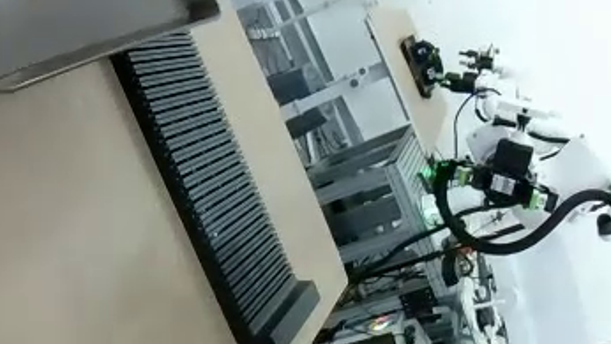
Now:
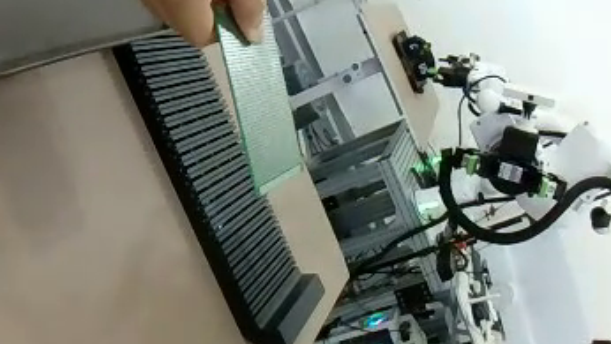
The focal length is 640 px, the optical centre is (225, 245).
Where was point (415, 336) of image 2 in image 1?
[420, 340]
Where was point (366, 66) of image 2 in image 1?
[373, 70]
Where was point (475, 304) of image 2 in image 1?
[480, 309]
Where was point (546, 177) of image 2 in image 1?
[537, 189]
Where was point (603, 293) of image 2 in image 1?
[606, 300]
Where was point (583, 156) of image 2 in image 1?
[578, 168]
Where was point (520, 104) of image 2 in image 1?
[514, 117]
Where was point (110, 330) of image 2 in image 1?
[103, 336]
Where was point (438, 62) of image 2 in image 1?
[452, 63]
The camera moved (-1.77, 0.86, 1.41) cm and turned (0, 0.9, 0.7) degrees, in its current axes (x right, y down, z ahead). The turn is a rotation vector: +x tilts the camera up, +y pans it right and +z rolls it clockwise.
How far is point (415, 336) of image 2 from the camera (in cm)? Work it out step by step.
Match in image 1: (420, 340)
Lens distortion: too large to triangulate
Depth by eye ≈ 277.9 cm
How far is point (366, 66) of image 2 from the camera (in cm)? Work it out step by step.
Match in image 1: (373, 70)
Lens distortion: too large to triangulate
Depth by eye ≈ 241.9 cm
